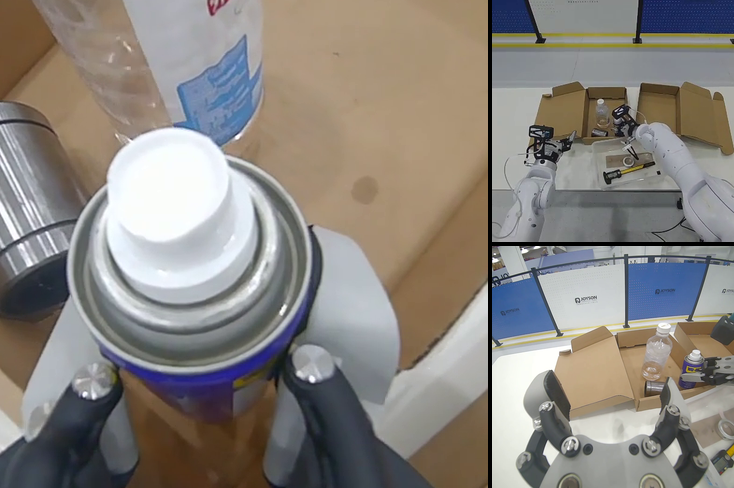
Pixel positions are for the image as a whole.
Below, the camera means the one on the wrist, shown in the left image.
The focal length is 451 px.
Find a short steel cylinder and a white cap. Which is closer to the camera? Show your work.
Short steel cylinder: pixel (6, 211), depth ≈ 15.5 cm
White cap: pixel (185, 267), depth ≈ 6.8 cm
Depths: 6.8 < 15.5
Closer to the camera: white cap
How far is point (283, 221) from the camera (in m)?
0.084
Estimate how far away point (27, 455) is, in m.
0.075
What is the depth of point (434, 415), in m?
0.174
